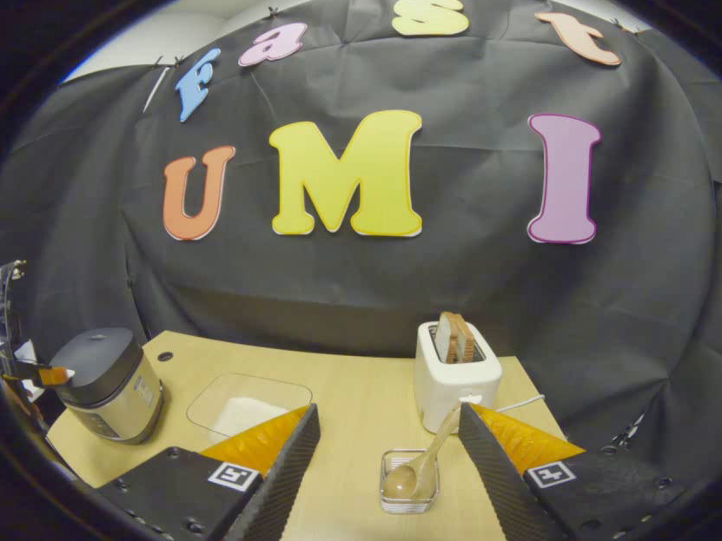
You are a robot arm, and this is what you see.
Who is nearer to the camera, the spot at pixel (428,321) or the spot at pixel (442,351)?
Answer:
the spot at pixel (442,351)
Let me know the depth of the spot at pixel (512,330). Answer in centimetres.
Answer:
about 58.1 cm
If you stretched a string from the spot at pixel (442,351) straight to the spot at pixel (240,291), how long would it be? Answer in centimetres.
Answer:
about 55.3 cm
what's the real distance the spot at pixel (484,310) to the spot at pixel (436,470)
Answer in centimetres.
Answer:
about 41.2 cm
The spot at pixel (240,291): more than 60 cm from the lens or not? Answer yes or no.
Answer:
yes
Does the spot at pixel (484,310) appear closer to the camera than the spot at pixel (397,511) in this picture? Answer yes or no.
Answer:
no
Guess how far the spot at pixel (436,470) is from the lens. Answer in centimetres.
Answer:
about 24.0 cm
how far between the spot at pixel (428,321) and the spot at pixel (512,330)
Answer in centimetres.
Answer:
about 20.2 cm
